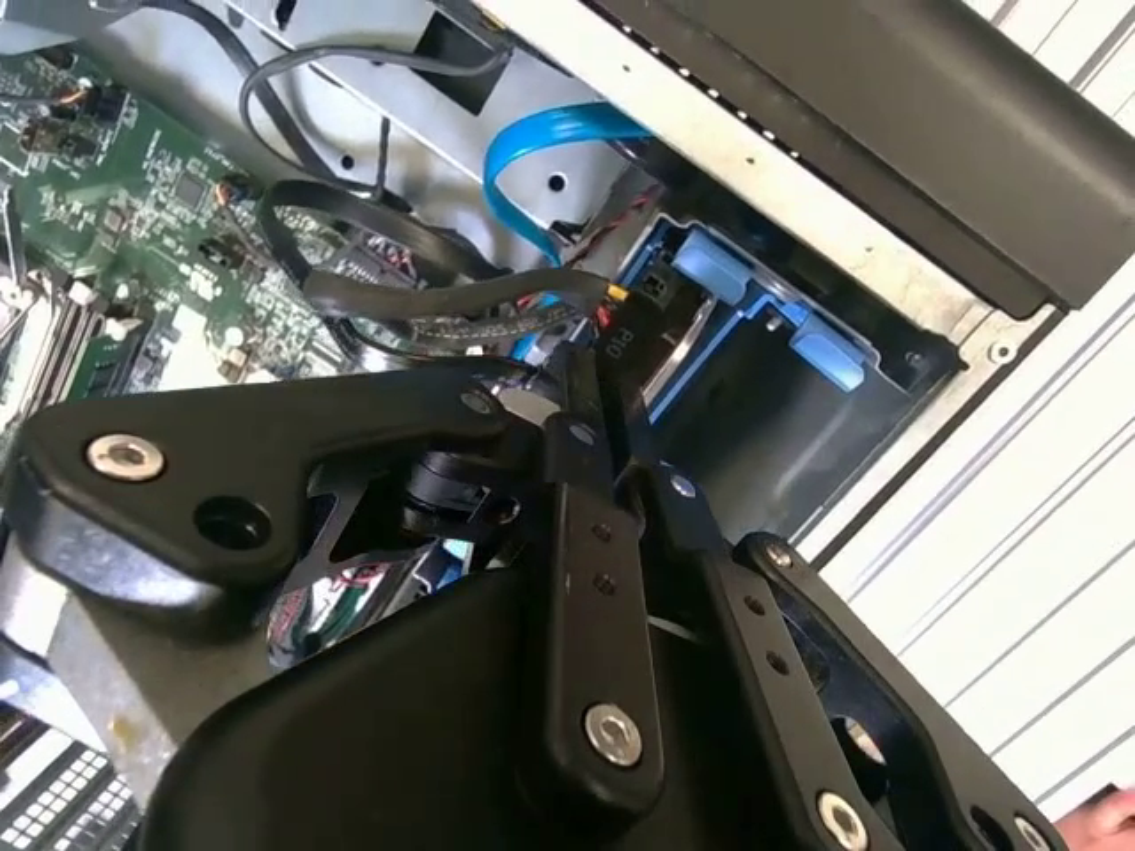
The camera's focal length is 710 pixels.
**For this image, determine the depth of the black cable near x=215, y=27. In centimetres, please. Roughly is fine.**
26 cm from the camera.

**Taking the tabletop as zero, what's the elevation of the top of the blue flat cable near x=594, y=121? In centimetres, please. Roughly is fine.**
It reaches 16 cm.

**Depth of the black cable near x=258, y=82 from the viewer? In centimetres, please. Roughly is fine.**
About 21 cm.

